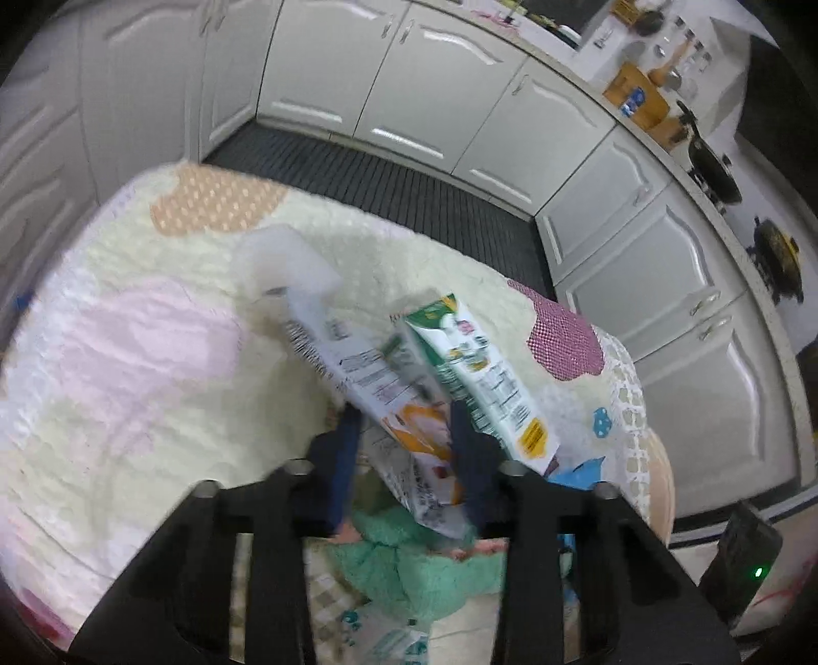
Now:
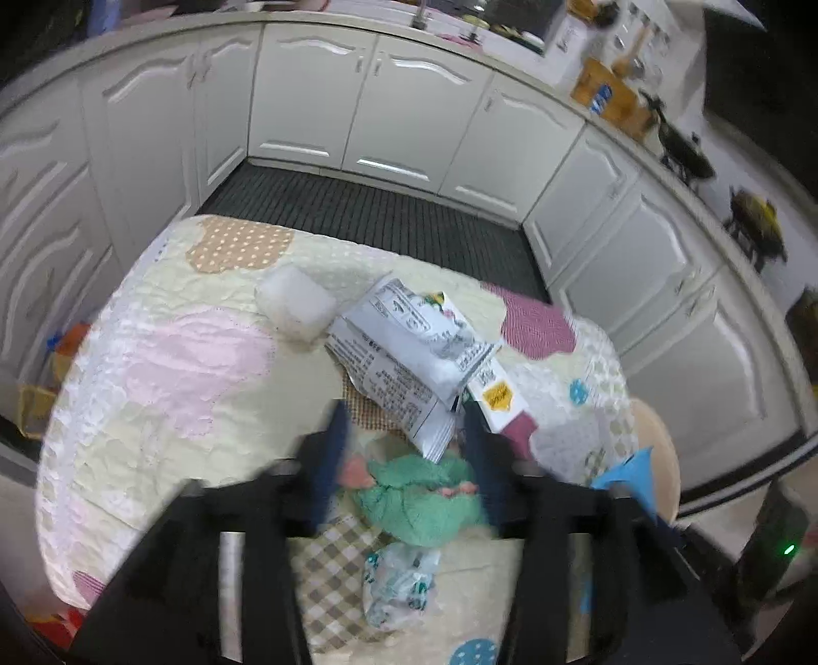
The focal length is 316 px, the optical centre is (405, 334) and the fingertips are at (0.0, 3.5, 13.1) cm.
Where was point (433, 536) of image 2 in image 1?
[433, 604]
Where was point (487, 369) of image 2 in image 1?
[514, 393]
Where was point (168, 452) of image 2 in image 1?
[102, 469]
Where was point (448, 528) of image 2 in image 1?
[453, 596]
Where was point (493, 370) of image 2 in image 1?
[520, 395]
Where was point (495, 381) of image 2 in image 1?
[528, 418]
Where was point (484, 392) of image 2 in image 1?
[520, 436]
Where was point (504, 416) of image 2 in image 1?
[539, 463]
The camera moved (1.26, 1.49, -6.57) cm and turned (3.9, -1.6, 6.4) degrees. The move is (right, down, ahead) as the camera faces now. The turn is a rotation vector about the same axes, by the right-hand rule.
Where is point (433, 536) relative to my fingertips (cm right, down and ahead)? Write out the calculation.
Same point in image 1: (433, 604)
Lens distortion: too large to triangulate
Depth ≈ 15.0 cm
Right of the camera ≈ 1.6 cm
Down from the camera ≈ 11.3 cm
Offset = (right, down, depth) - fingertips = (1.6, 11.3, 15.0) - (0.0, 3.5, 13.1) = (1.6, 7.8, 1.9) cm
If I closed now, would that point be between the fingertips? no
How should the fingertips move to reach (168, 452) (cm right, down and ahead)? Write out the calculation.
Same point in image 1: (102, 469)
Lens distortion: too large to triangulate
Depth ≈ 15.9 cm
Right of the camera ≈ -16.1 cm
Down from the camera ≈ 8.0 cm
Offset = (right, down, depth) - fingertips = (-16.1, 8.0, 15.9) - (0.0, 3.5, 13.1) = (-16.1, 4.5, 2.8) cm
If I closed now, would that point be between the fingertips? no
